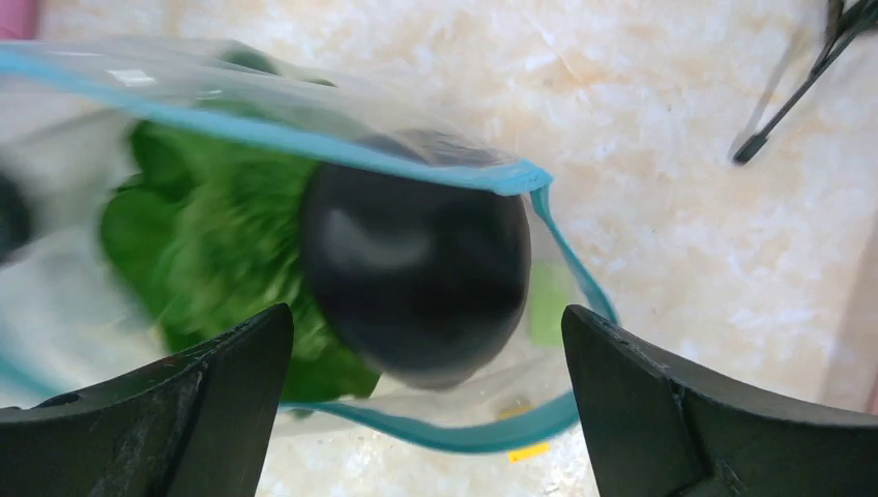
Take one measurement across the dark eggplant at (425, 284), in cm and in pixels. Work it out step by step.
Real size ≈ 7.5 cm
Edges: (303, 263), (524, 302)
Size in the image = √((524 - 303)² + (302 - 263)²) = 224 px
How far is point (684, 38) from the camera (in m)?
0.325
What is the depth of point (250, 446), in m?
0.112
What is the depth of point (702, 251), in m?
0.299
